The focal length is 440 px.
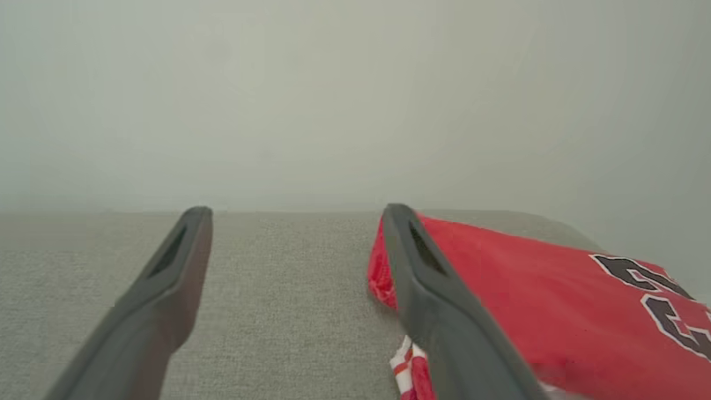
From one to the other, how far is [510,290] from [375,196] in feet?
1.02

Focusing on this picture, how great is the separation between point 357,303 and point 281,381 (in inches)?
3.09

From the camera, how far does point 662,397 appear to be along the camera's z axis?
8.37 inches

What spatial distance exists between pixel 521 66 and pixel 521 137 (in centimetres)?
8.4

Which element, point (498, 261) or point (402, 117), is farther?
point (402, 117)

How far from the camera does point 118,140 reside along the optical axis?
1.557 feet

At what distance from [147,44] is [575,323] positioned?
17.77 inches

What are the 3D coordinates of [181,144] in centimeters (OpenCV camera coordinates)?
(-20.5, -6.6, 48.6)

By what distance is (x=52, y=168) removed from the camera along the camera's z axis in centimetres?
47.8

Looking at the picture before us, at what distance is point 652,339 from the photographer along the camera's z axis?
24.3 cm

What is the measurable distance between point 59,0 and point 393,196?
425 mm

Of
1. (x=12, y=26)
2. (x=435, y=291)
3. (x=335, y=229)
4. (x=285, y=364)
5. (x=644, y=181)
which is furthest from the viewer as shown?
(x=644, y=181)

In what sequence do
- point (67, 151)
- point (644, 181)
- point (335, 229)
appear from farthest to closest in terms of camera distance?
1. point (644, 181)
2. point (67, 151)
3. point (335, 229)

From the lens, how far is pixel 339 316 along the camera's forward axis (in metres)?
0.27

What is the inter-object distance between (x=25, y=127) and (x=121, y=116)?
11.3cm

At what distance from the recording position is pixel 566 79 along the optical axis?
0.51 m

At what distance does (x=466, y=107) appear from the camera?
507 mm

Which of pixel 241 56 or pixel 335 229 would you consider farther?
pixel 241 56

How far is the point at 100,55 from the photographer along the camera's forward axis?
43.1 cm

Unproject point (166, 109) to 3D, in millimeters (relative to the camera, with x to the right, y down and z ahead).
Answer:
(-214, -103, 466)

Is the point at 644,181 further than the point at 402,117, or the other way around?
the point at 644,181

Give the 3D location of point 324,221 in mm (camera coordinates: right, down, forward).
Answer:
(-28, 19, 382)

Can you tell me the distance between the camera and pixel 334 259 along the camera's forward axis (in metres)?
0.33
